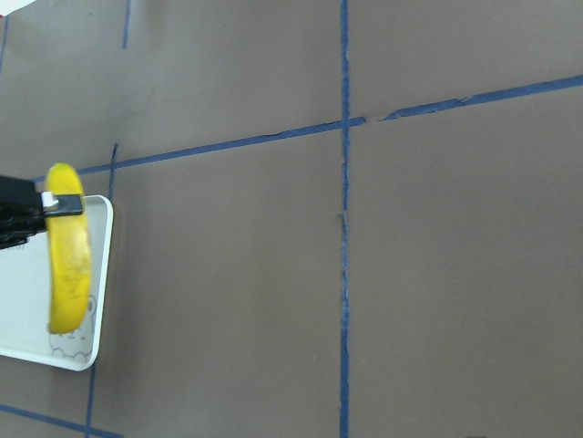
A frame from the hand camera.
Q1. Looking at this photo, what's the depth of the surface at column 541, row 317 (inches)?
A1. 14.7 in

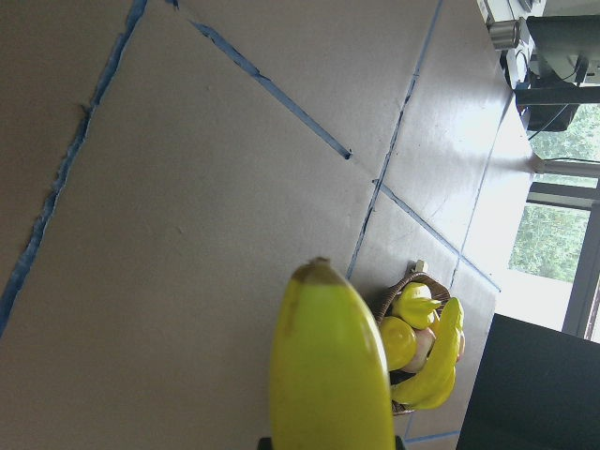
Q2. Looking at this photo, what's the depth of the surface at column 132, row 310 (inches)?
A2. 14.1 in

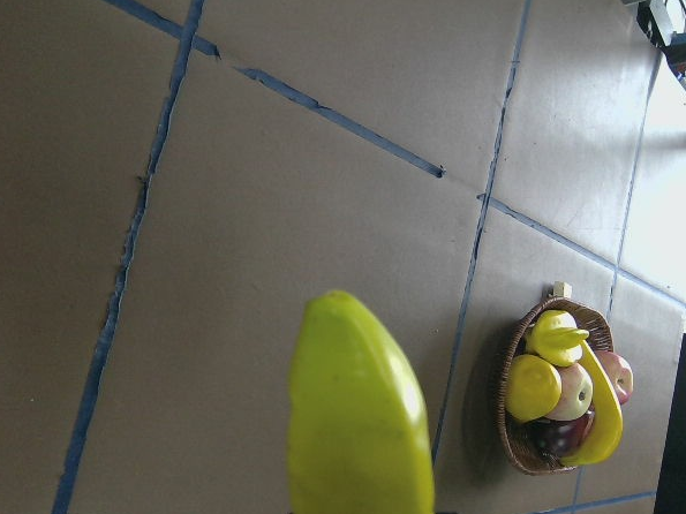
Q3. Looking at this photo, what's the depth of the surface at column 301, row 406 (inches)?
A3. 5.9 in

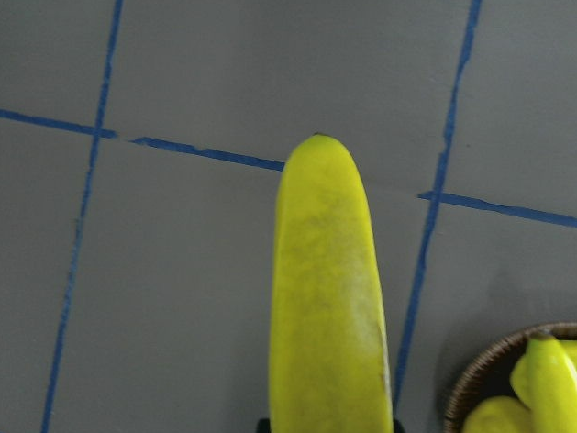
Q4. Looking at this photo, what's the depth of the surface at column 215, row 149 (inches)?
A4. 19.0 in

